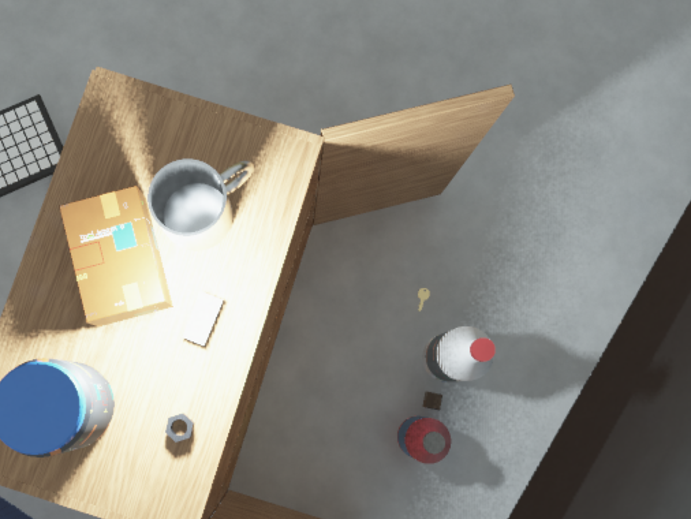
<question>I need to know if the spot at <518, 451> is closer than 300 cm to the camera.</question>
<answer>yep</answer>
<question>Give me the depth of the block at <202, 318>. Answer in a sentence.</question>
<answer>The block at <202, 318> lies at roughly 96.7 cm from the camera.</answer>
<question>Of the two, the mug at <195, 201> and the jar at <51, 407>, which is closest to the camera? Answer in a sentence.</question>
<answer>When the mug at <195, 201> and the jar at <51, 407> are compared by distance to the camera, the closer is the jar.</answer>
<question>Give the depth of the box at <115, 257> relative to the camera. Answer in a sentence.</question>
<answer>The estimated depth of the box at <115, 257> from the camera is 92.0 cm.</answer>
